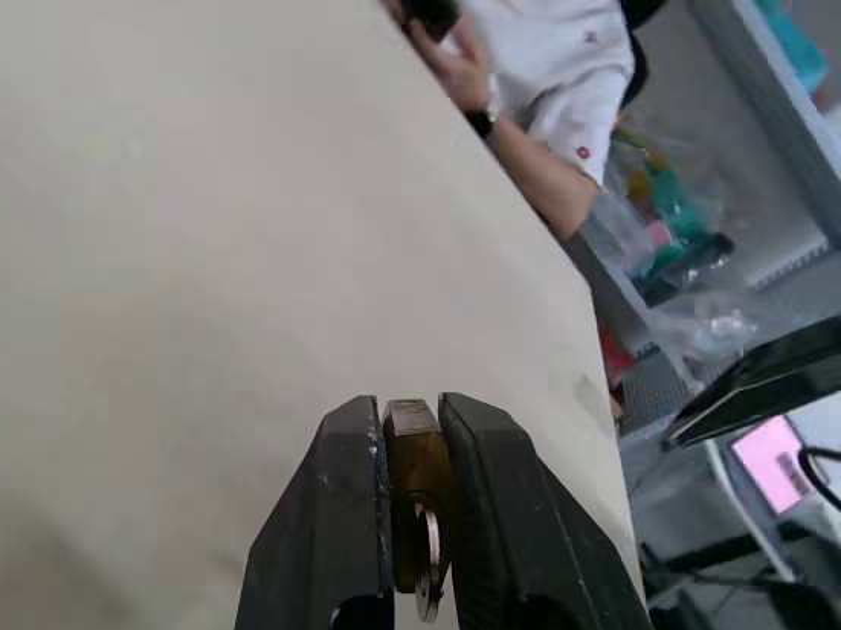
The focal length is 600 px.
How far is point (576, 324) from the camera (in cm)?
48.8
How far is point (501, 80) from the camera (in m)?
0.84
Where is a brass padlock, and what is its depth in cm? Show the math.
Pixel: (411, 446)
Opposite edges: (415, 400), (431, 620)
Size in the image = √((431 − 415)² + (620 − 400)²) = 221 px
Physical size ≈ 3.2 cm
Distance from the camera = focal length × physical size / size in the image = 600 × 3.2 / 221 = 8.7 cm
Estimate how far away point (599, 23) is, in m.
0.83
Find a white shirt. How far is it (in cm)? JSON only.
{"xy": [551, 77], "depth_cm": 83.9}
